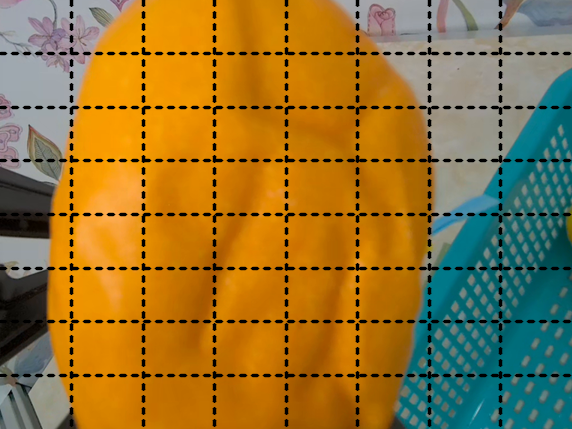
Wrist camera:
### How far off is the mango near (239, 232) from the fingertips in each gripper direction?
0.0 in left, then 2.3 in up, then 0.5 in back

